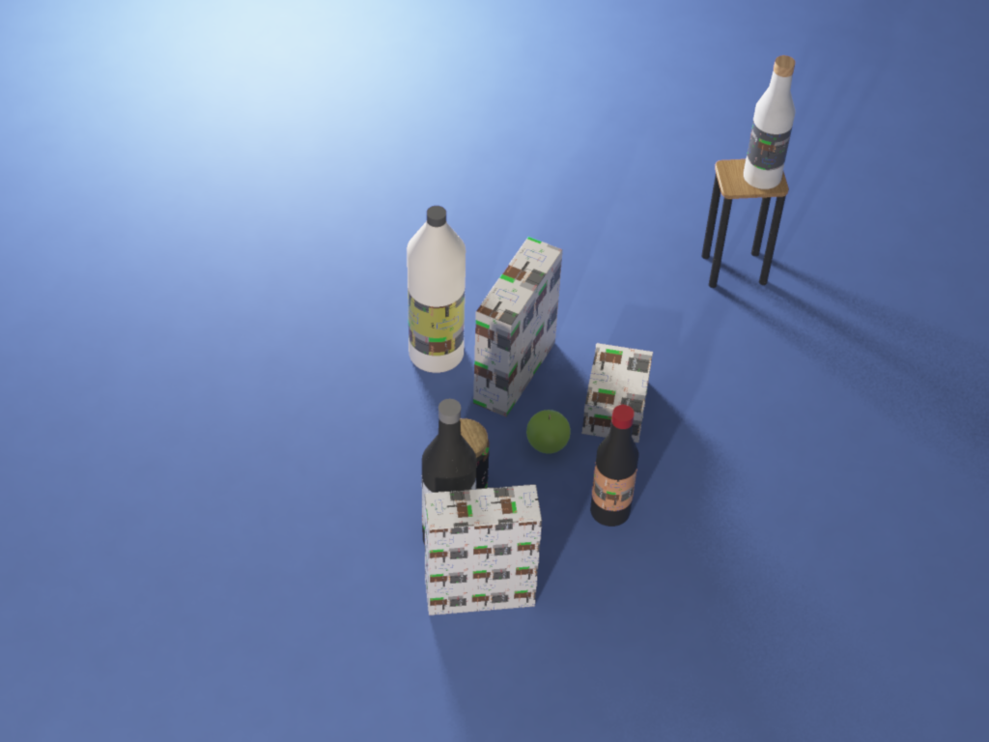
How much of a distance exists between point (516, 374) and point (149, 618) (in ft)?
2.151

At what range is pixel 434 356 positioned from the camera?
2692mm

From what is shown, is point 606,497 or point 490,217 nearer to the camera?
point 606,497

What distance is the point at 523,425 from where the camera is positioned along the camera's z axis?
265.9 centimetres

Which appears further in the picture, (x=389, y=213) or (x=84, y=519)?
(x=389, y=213)

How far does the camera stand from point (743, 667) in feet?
7.853

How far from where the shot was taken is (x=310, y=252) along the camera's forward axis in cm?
288.4

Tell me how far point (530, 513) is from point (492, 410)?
40.4cm

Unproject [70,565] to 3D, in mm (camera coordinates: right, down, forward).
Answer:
(-608, 279, 2471)

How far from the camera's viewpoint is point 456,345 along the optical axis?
269.3cm

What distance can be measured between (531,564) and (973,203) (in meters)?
1.155

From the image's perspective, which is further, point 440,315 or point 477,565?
point 440,315

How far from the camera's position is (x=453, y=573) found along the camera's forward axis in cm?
235.9

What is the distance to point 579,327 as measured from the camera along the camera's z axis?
279.3 centimetres

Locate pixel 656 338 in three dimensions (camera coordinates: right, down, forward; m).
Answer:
(0.261, -0.052, 2.781)

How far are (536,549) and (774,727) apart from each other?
40.2cm

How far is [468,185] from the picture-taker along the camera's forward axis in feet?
9.840

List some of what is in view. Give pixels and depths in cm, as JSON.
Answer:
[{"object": "box", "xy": [616, 386], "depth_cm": 261.8}]
